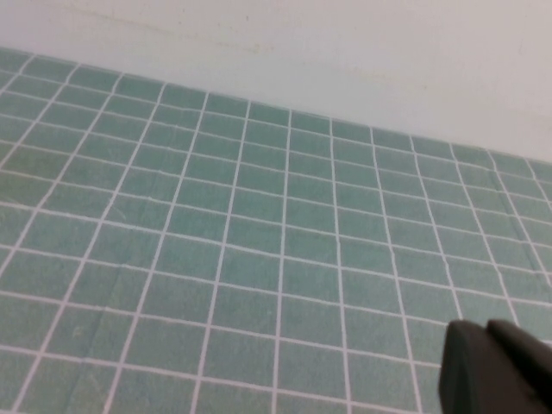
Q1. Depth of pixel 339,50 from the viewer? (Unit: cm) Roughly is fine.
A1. 54 centimeters

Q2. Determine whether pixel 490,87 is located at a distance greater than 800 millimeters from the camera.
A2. No

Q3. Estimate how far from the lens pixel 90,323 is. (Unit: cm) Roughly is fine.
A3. 33 centimeters

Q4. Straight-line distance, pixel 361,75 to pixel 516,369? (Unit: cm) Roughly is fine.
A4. 50 centimeters

